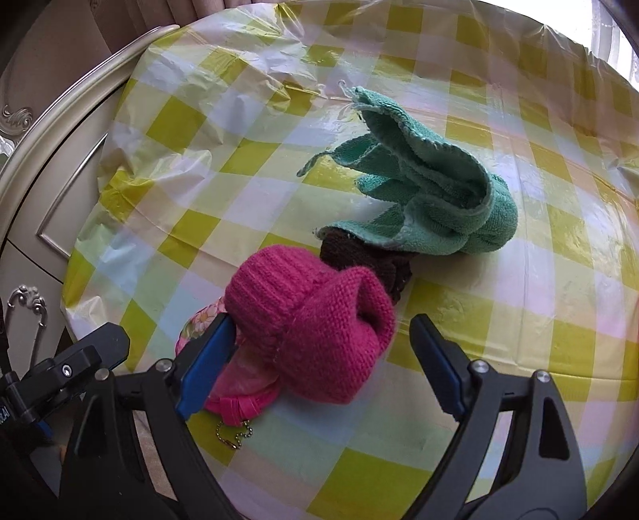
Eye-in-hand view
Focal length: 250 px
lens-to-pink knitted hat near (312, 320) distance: 0.080 m.
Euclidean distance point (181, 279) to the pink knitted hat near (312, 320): 0.157 m.
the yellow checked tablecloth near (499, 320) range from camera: 0.121 m.
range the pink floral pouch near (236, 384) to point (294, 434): 0.045 m.
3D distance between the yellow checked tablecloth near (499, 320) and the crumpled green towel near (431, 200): 0.090 m.
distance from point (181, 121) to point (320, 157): 0.176 m.
